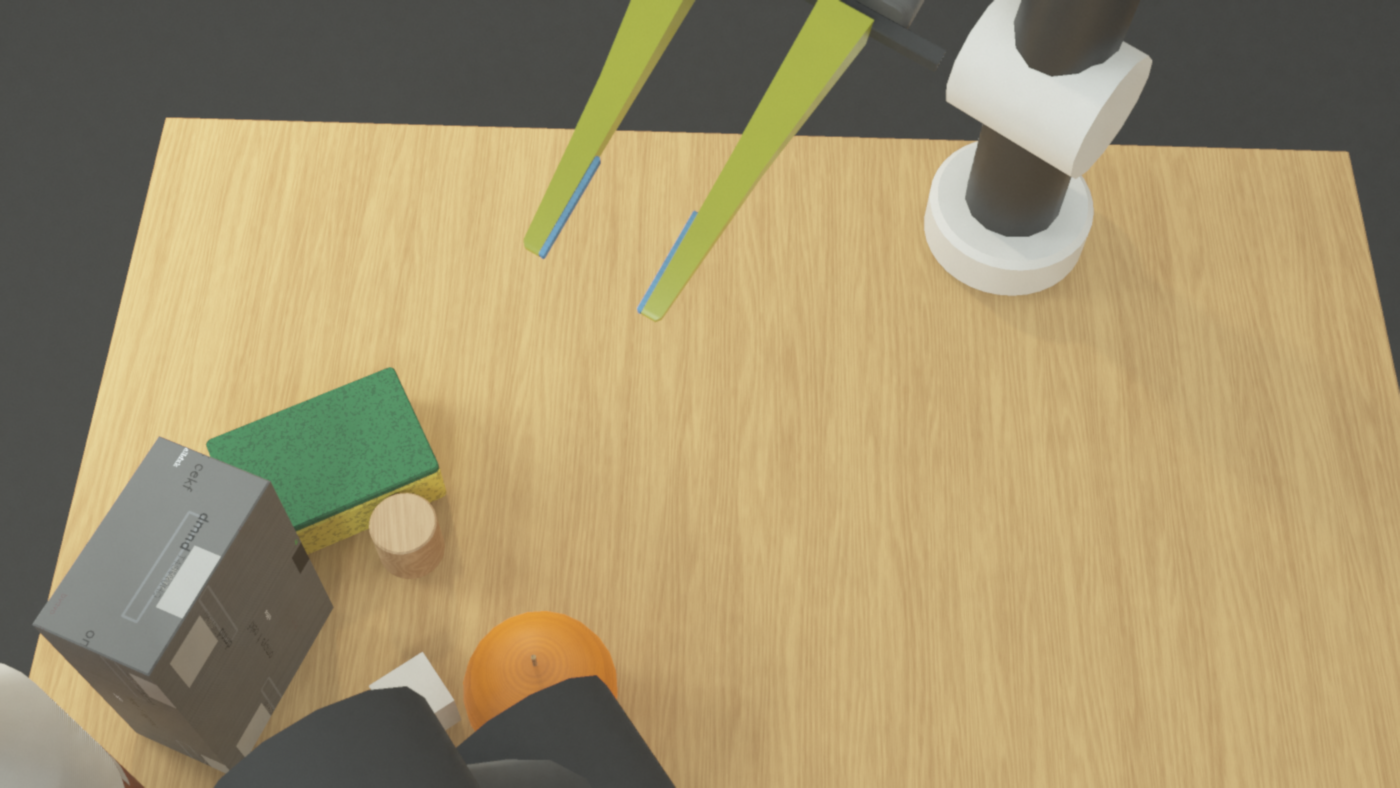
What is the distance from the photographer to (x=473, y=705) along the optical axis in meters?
0.79

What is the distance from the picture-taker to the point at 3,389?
1.70m

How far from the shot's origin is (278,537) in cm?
76.5

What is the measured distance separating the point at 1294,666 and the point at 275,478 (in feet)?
1.82

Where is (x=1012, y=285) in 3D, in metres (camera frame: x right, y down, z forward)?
(0.186, -0.065, 0.957)

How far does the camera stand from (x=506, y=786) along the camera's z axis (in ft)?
1.85

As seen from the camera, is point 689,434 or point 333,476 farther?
point 689,434

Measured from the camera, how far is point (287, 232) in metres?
0.99

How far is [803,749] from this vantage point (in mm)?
832

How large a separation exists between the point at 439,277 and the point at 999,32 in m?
0.36

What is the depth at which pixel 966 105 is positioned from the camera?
2.862 ft

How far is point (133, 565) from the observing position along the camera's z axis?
28.06 inches

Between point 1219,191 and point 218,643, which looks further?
point 1219,191

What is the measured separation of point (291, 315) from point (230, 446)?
114mm

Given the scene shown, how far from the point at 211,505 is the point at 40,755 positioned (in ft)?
0.55

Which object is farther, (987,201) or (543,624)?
(987,201)

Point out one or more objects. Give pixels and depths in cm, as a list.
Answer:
- box (190, 605): 70.4 cm
- cylinder (407, 535): 85.1 cm

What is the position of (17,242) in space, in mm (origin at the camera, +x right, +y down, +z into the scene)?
(-759, -168, 1789)
